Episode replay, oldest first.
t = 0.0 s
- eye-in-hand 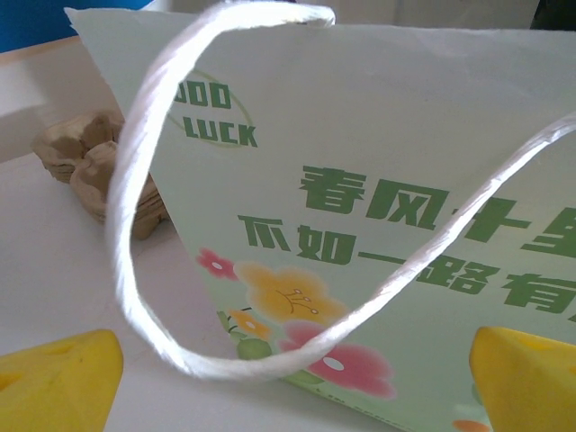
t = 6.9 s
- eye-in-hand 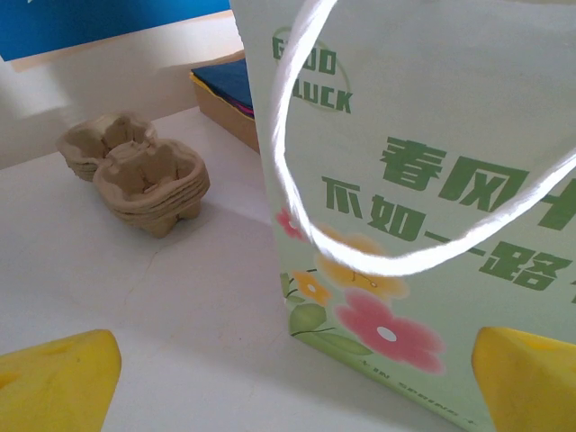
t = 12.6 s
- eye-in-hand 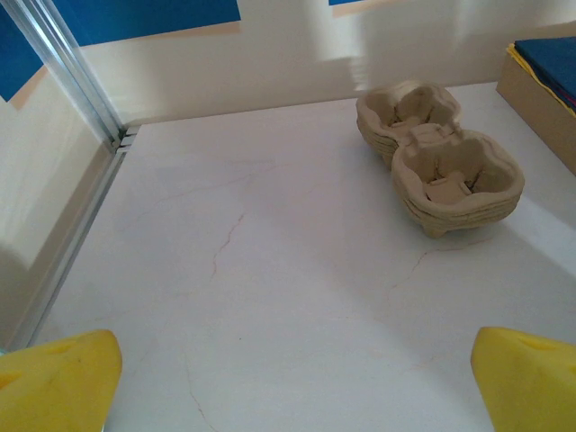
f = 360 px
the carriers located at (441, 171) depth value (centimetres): 37.4
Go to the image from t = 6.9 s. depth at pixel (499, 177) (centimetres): 10.3
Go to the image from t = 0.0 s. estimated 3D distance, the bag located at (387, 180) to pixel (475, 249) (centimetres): 3.5
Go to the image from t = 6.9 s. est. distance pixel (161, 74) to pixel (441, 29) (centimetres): 59.4
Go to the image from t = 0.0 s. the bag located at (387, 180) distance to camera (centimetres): 11.0
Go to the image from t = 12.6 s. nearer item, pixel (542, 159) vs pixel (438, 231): pixel (438, 231)
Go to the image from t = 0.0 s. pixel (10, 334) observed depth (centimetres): 31.6
